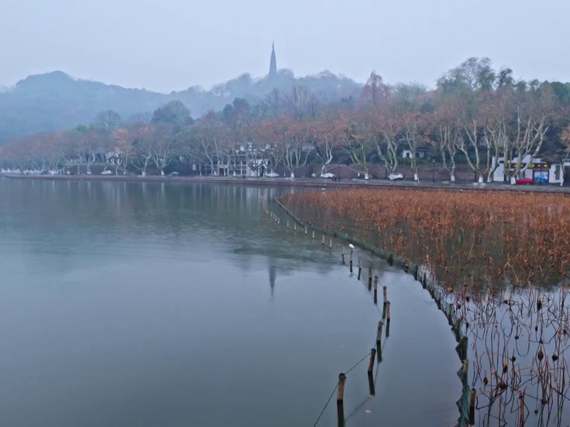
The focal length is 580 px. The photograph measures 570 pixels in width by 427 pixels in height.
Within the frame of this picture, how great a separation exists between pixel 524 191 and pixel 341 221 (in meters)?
16.6

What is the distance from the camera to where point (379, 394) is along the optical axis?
761 centimetres

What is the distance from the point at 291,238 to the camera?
2022 centimetres

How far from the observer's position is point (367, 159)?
185ft

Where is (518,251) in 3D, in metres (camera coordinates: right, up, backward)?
(6.20, -1.02, -15.41)

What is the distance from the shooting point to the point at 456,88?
199 ft

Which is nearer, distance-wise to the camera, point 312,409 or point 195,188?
point 312,409

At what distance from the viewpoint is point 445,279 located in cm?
1324

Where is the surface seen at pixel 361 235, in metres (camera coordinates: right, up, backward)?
(2.60, -0.74, -19.75)

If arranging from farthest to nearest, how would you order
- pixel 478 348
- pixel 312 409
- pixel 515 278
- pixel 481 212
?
pixel 481 212 > pixel 515 278 > pixel 478 348 > pixel 312 409

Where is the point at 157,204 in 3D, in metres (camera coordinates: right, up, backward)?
(-7.77, 0.56, -35.16)

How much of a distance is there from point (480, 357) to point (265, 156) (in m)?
54.3

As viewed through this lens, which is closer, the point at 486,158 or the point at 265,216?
the point at 265,216

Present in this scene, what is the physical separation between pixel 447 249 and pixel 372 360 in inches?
380

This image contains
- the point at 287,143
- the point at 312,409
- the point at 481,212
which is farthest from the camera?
the point at 287,143

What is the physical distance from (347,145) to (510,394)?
49544mm

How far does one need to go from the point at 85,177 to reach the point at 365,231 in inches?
2254

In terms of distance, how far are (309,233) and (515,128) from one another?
91.4 ft

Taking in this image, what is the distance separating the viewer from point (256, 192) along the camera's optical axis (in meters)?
45.0

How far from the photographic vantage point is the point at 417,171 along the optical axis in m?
49.9

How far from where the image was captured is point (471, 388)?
7535 millimetres

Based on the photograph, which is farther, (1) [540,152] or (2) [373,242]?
(1) [540,152]

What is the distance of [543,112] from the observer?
3934cm
